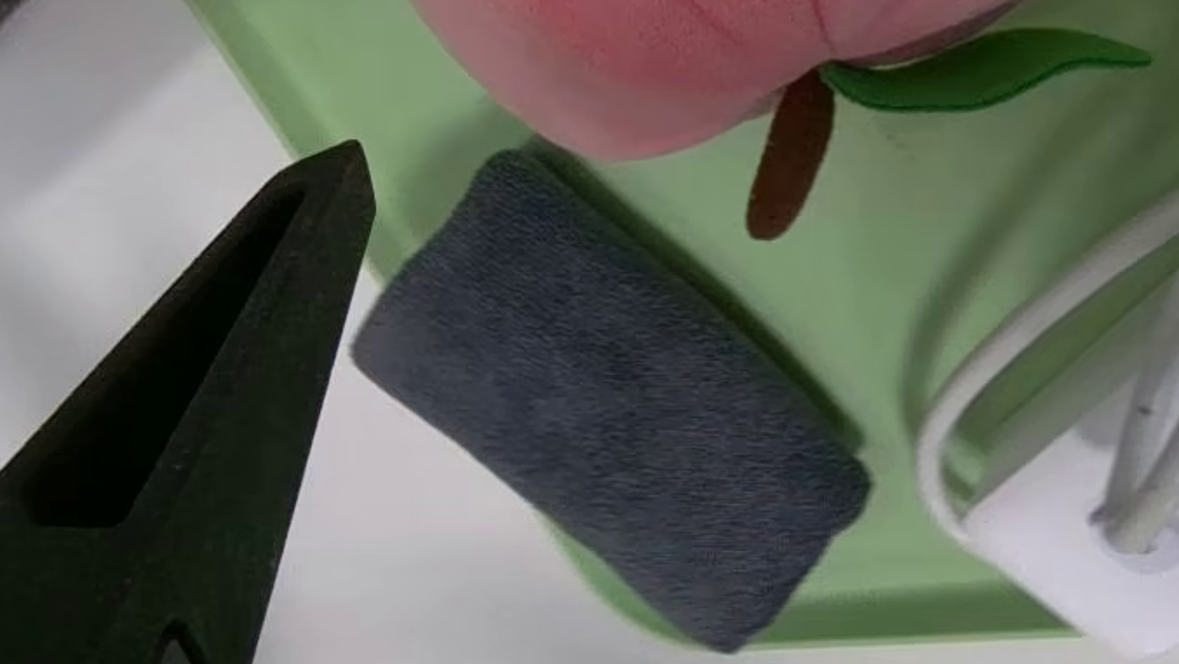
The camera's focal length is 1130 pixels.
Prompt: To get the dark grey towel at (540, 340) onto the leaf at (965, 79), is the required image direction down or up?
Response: up

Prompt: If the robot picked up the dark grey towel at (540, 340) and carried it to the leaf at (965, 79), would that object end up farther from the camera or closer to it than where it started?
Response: closer

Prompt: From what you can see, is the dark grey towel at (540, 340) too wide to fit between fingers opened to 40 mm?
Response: yes

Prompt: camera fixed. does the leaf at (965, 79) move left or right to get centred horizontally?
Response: left

